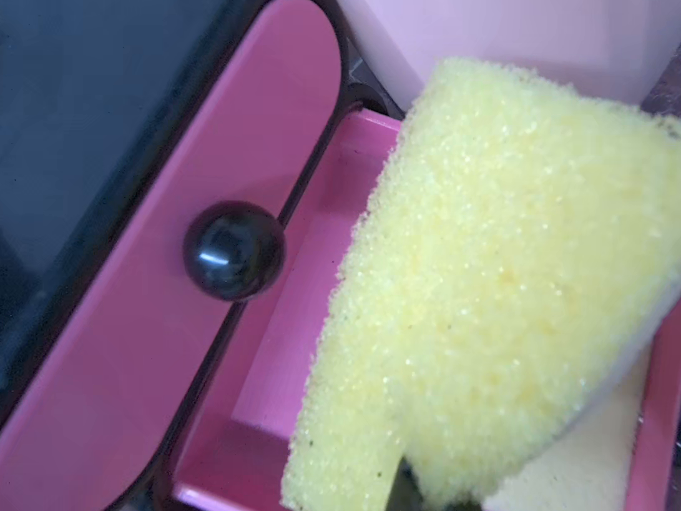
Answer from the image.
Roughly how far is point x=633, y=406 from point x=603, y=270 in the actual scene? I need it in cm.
Best guess: 15 cm.
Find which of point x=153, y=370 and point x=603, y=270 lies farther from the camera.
The more distant is point x=153, y=370.
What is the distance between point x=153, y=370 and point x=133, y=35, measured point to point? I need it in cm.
I get 10 cm.
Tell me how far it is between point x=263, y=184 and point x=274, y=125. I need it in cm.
About 2 cm, straight-line.
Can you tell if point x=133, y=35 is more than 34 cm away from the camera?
Nope
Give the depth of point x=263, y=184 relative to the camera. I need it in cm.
16 cm or so.
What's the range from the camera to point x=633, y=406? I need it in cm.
Close to 17 cm.
